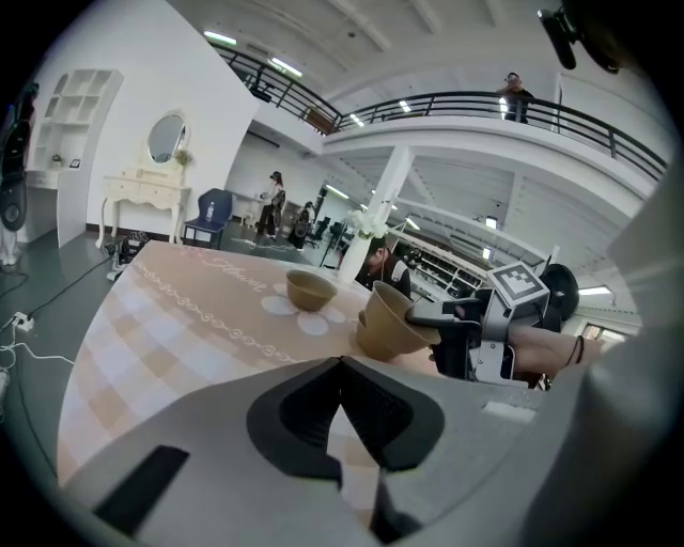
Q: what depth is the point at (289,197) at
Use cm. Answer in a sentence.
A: In this image, the depth of the point at (289,197) is roughly 430.0 centimetres.
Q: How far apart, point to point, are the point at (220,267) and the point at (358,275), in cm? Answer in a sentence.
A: Going straight from the point at (220,267) to the point at (358,275) covers 96.5 centimetres.
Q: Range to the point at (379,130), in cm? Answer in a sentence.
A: From the viewpoint of this photo, the point at (379,130) is 201.1 centimetres away.
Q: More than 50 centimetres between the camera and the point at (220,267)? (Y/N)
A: N
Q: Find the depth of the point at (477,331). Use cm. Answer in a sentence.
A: The point at (477,331) has a depth from the camera of 16.0 centimetres.
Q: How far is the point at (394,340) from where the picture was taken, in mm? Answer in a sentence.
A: The distance between the lens and the point at (394,340) is 208 millimetres.
